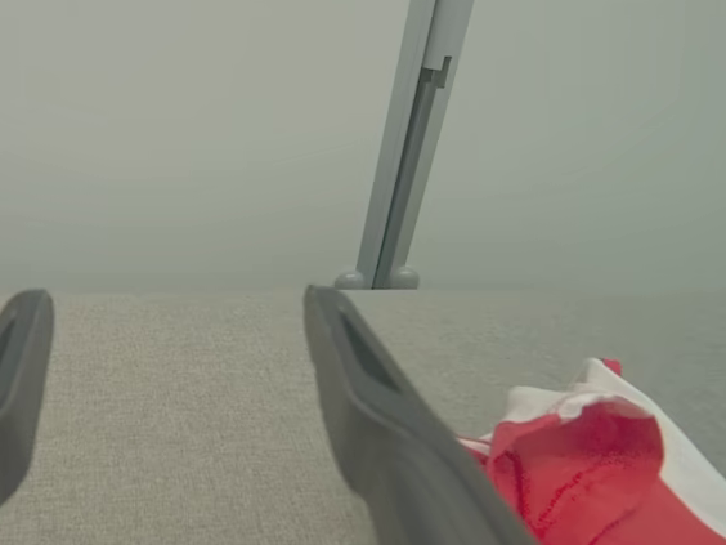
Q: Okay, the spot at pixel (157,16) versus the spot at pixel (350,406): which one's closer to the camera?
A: spot at pixel (350,406)
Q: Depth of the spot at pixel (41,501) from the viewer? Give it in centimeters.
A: 24.9
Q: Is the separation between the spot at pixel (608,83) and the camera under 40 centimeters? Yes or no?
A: no
